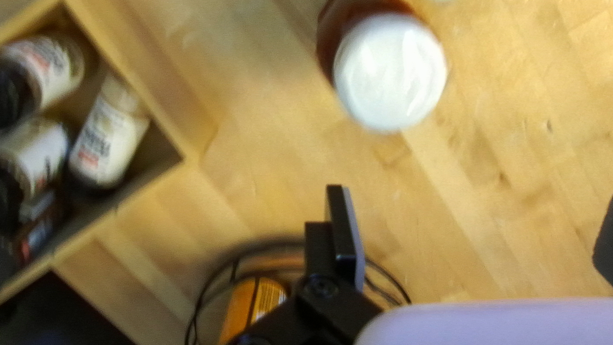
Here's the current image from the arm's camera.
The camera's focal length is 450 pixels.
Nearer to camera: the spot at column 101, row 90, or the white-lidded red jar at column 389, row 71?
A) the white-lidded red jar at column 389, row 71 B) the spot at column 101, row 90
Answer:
A
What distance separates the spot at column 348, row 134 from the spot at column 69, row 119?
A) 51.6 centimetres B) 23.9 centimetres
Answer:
B
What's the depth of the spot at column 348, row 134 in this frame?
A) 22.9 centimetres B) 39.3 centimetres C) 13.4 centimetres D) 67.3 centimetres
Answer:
B
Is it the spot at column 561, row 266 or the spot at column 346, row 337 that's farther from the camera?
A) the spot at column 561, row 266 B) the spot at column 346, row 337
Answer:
A
